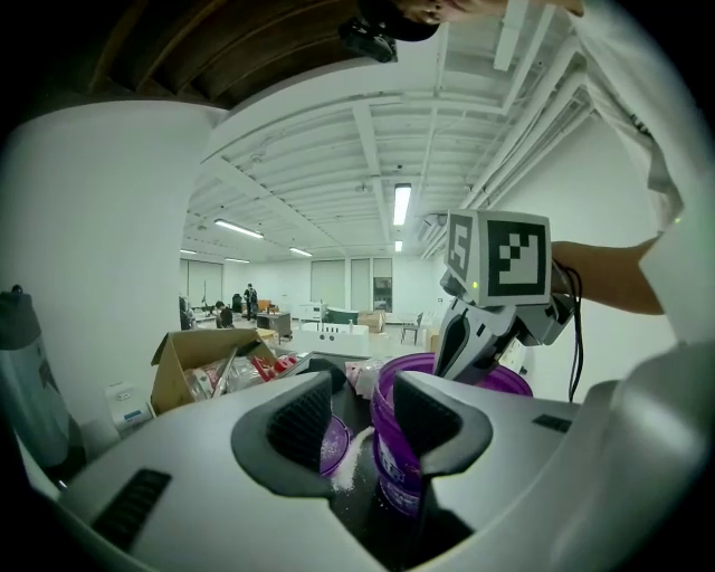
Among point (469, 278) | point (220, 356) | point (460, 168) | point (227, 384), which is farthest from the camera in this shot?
point (460, 168)

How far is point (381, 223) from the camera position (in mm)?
3585

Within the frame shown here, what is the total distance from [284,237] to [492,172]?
14.746ft

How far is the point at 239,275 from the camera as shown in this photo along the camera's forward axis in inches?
178.67

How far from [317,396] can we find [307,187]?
2.69 m

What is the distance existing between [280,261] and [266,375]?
4.84 m

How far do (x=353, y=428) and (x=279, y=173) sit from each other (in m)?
2.64

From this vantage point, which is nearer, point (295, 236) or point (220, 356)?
point (220, 356)

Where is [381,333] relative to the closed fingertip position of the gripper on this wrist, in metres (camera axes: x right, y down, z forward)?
(0.608, 1.290, 4.765)

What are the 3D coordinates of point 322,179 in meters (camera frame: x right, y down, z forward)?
(-0.531, -1.512, 2.074)

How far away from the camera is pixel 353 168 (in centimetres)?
185.9

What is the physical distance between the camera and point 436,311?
182.60 inches

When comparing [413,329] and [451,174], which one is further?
[413,329]

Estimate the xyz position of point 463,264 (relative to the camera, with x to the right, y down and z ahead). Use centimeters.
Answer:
(8.5, -2.0, 12.7)

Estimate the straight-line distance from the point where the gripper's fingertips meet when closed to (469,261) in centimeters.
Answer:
10.4

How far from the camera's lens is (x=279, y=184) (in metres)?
2.13

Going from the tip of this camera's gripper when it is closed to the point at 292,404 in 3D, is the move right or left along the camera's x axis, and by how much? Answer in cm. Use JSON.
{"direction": "left", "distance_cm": 3.8}

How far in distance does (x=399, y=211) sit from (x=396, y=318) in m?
3.23

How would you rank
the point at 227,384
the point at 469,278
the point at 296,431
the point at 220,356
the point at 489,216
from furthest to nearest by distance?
the point at 220,356 → the point at 227,384 → the point at 469,278 → the point at 489,216 → the point at 296,431

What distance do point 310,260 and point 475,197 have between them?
4.22 meters

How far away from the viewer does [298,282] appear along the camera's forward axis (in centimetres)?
471.6

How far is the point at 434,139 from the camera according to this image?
1300 millimetres

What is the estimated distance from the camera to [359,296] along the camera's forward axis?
15.963 feet

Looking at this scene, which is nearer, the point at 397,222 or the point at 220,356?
the point at 220,356

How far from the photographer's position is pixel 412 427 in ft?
0.23

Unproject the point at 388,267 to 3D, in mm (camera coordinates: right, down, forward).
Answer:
(799, -599, 4835)

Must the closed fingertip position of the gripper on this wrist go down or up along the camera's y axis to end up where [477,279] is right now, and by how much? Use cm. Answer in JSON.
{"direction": "up", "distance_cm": 5.9}
